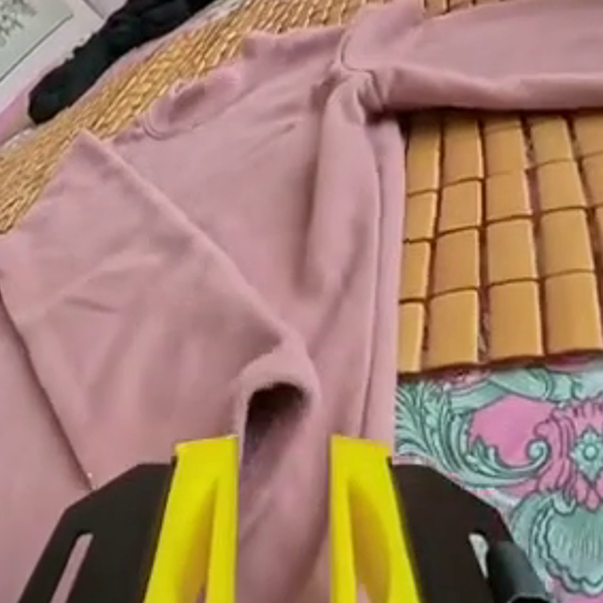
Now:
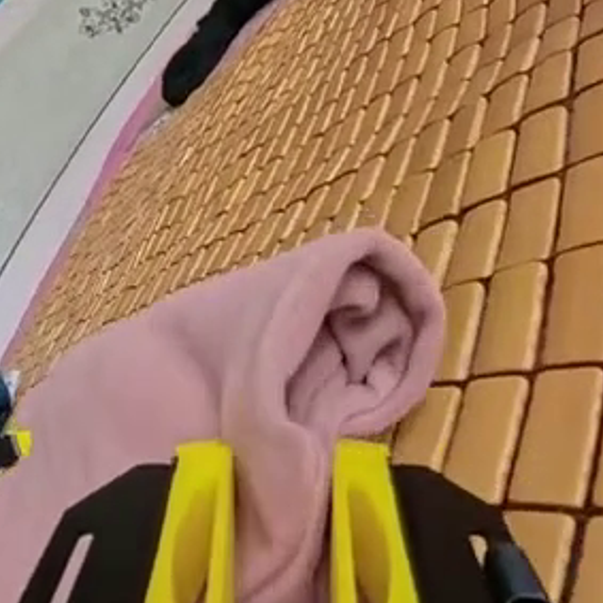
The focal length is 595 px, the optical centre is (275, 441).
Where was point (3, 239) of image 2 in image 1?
out of view
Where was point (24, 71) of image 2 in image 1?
out of view
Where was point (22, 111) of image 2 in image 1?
out of view
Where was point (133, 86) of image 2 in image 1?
out of view
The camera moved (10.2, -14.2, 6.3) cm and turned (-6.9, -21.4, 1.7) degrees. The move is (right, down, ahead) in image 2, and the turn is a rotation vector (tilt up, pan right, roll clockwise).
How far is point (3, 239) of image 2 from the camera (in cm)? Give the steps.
Match in image 1: out of view, so can't triangulate
Depth by eye ≈ 128.1 cm
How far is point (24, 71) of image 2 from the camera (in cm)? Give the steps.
Match in image 1: out of view, so can't triangulate
Depth by eye ≈ 131.1 cm
